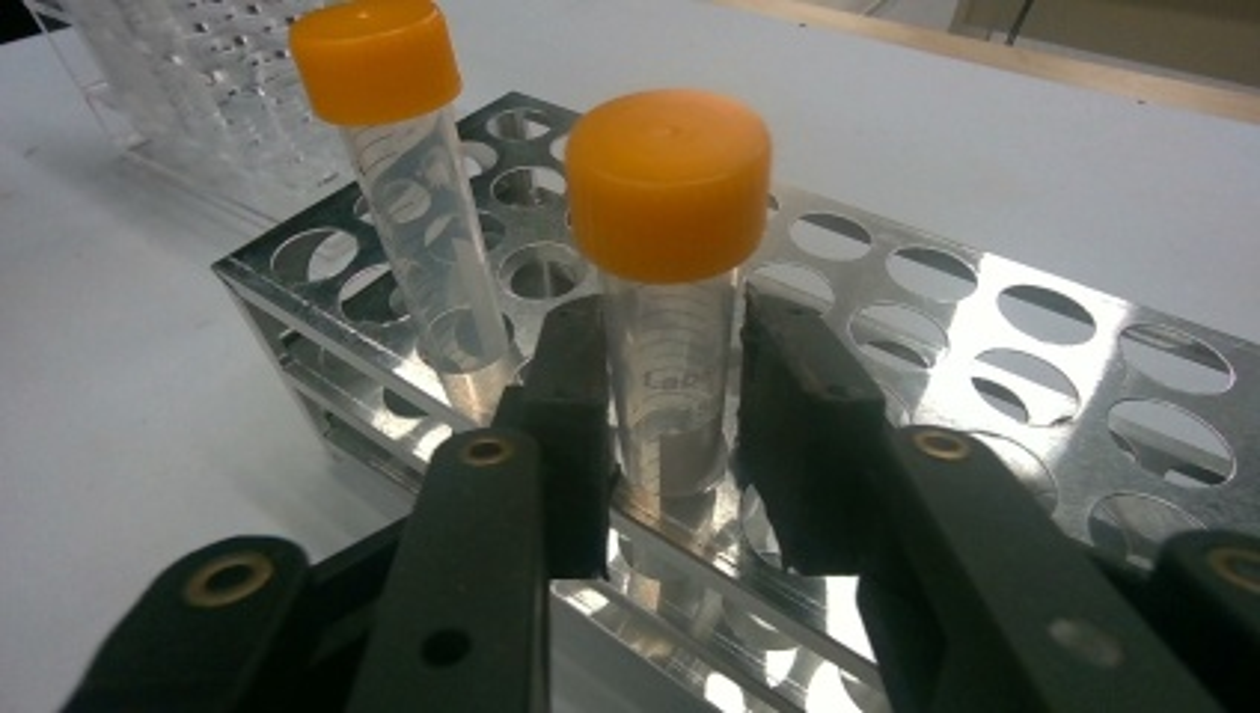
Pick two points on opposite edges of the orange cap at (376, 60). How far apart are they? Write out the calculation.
Actual size ~ 2.0 cm
Edges: (303, 79), (450, 42)
Apparent size = sqrt((450 - 303)**2 + (79 - 42)**2) = 152 px
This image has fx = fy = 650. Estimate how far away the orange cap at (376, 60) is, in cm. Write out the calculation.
Distance = focal length * actual size / apparent size = 650 * 2.0 / 152 = 8.6 cm
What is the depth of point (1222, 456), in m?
0.111
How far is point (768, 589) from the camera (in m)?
0.086
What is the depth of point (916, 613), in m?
0.064
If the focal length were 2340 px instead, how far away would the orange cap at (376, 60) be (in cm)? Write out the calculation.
Distance = focal length * actual size / apparent size = 2340 * 2.0 / 152 = 30.8 cm
